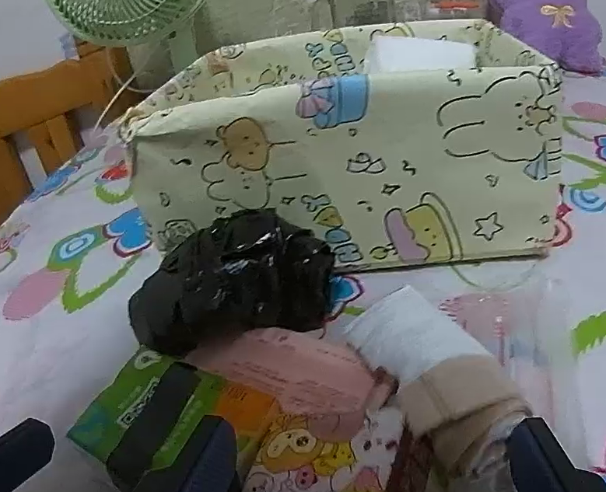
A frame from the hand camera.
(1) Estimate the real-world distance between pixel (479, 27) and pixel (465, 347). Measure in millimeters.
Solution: 238 millimetres
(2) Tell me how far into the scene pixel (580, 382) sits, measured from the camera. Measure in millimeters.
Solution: 154 millimetres
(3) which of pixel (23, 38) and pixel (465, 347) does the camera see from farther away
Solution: Pixel (23, 38)
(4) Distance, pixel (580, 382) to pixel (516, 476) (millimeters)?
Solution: 86 millimetres
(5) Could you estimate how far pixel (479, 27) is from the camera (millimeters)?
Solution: 281 millimetres
